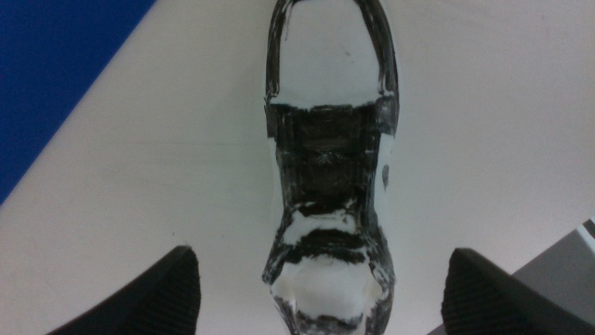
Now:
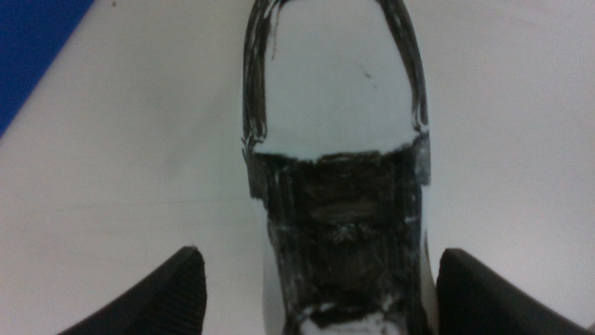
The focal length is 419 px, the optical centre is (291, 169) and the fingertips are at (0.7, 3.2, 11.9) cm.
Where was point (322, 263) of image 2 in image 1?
[309, 176]
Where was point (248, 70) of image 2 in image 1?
[270, 47]
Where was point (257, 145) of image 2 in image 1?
[272, 99]
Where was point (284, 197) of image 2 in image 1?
[287, 133]
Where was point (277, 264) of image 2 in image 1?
[280, 177]
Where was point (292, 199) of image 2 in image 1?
[292, 134]
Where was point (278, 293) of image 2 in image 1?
[280, 196]
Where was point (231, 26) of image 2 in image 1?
[261, 16]
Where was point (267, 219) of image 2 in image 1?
[276, 148]
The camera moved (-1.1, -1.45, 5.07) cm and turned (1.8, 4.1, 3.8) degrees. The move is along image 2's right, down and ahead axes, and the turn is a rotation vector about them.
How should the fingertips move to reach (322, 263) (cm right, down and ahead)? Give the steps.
Match in image 1: (309, 176)
Lens distortion: small
With the camera's turn undone = (309, 176) rotated by (-1.8, -4.1, -3.8) degrees = (280, 189)
Shift in y = 189 − 263 = -74 px
Pixels from centre = 189 − 169 = 20 px
Depth = (focal length × move down − pixels from centre × move ahead) / shift = (419 × (-1.45) − 20 × 5.07) / (-74) = (-607.55 − 101.4) / (-74) = -708.95 / (-74) = 9.6 cm
Right of the camera = (x − centre x) × depth / focal length = (322 − 291) × 9.6 / 419 = 0.7 cm
Down from the camera = (y − centre y) × depth / focal length = (263 − 169) × 9.6 / 419 = 2.2 cm
Offset = (right, down, depth) − fingertips = (0.7, 2.2, 9.6) − (0.7, 3.2, 11.9) = (0.0, -1.0, -2.3) cm
Between the fingers? no
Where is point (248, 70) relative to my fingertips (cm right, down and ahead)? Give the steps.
Match in image 1: (270, 47)
Lens distortion: small, but the point shifts too little to triangulate reliably
Depth ≈ 10.1 cm
Right of the camera = (x − centre x) × depth / focal length = (248 − 291) × 10.1 / 419 = -1.0 cm
Down from the camera = (y − centre y) × depth / focal length = (70 − 169) × 10.1 / 419 = -2.4 cm
Offset = (right, down, depth) − fingertips = (-1.0, -2.4, 10.1) − (0.7, 3.2, 11.9) = (-1.7, -5.6, -1.8) cm
Between the fingers? no
